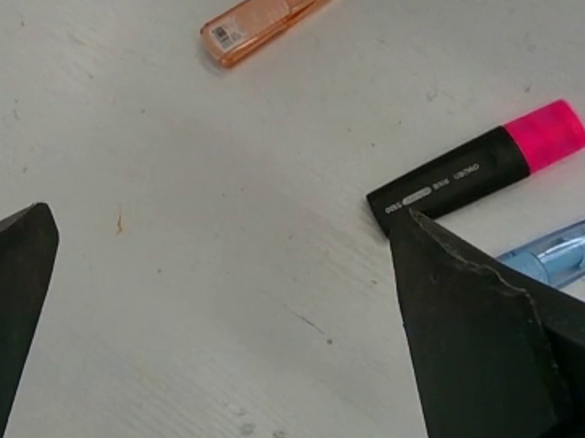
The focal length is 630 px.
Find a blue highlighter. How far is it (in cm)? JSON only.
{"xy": [561, 256], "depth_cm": 27.9}
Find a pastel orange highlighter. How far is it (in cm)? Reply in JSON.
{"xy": [260, 18], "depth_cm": 33.3}
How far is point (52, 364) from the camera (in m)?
0.311
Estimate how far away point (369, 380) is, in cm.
28.8
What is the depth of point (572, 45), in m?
0.317
